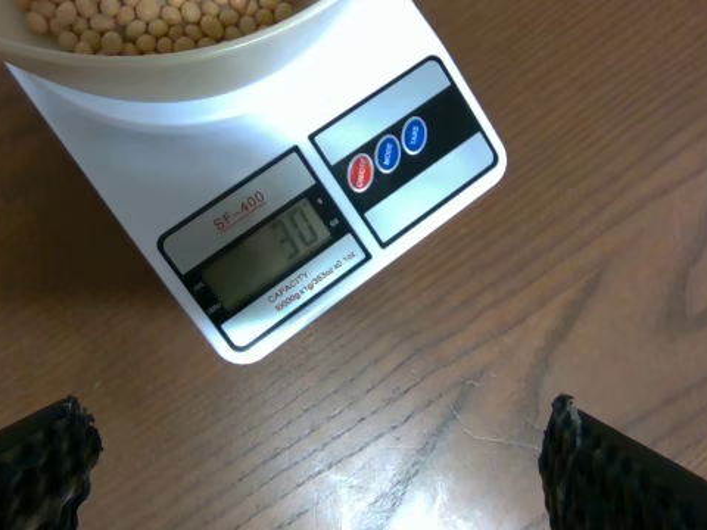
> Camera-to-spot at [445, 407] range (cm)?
That's 21.8 cm.
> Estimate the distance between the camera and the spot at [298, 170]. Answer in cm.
That's 19.1 cm.
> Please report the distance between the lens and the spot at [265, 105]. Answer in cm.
18.8 cm, roughly.
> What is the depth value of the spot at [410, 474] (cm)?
Somewhere near 21.3 cm.
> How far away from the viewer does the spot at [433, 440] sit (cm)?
Maybe 21.6 cm.
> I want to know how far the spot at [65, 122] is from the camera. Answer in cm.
17.2 cm from the camera.
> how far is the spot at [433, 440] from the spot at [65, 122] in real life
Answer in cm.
About 20.0 cm.
